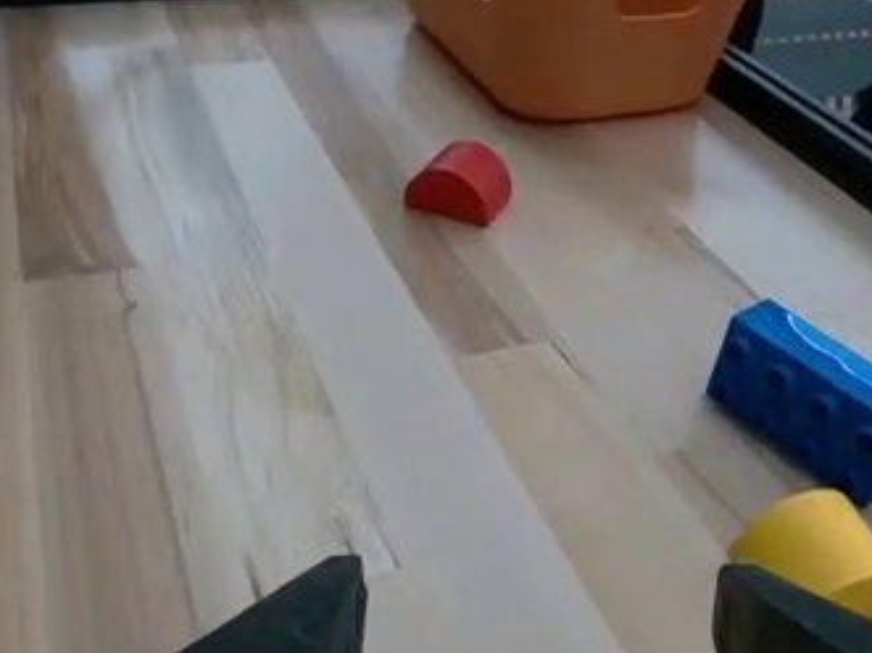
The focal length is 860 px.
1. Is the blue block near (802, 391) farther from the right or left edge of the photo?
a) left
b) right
a) left
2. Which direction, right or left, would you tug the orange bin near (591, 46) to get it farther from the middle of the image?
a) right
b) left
a) right
